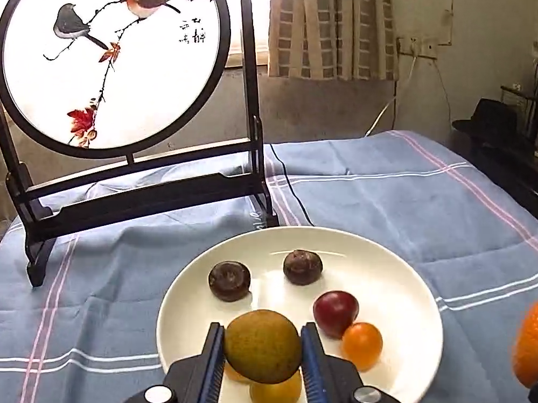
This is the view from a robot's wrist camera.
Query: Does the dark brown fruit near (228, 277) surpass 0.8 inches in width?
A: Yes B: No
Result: A
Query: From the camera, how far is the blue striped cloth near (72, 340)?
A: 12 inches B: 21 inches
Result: A
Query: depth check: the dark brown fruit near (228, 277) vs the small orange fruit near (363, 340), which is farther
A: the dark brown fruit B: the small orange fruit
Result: A
